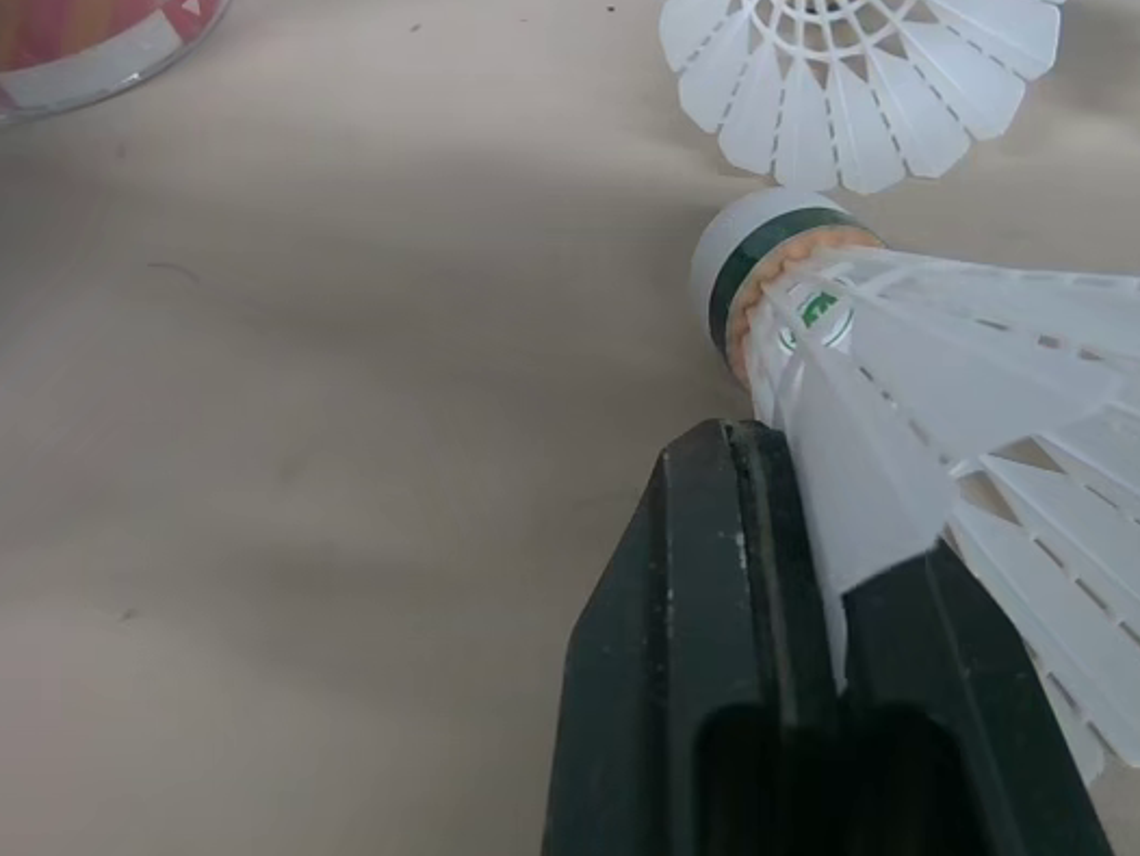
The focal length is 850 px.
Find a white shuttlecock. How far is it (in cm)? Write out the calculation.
Pixel: (859, 24)
Opposite edges: (662, 19), (1058, 19)
Size in the image = 1058 − 662 = 396 px
True size ≈ 7.0 cm
Depth = focal length × true size ÷ size in the image = 850 × 7.0 ÷ 396 = 15.0 cm
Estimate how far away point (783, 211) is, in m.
0.116
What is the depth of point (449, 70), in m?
0.181
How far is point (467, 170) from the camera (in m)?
0.162
